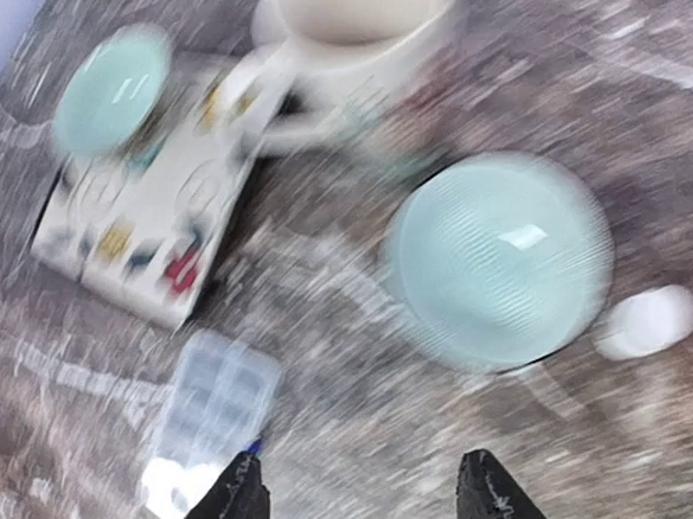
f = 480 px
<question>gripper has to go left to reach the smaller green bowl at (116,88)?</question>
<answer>Yes.</answer>
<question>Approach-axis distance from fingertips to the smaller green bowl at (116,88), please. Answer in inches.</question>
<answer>12.2 in.</answer>
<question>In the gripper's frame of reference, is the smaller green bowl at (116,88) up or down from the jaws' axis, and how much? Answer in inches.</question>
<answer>Up: 1.7 in.</answer>
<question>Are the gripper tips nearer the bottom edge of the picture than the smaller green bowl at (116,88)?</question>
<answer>Yes.</answer>
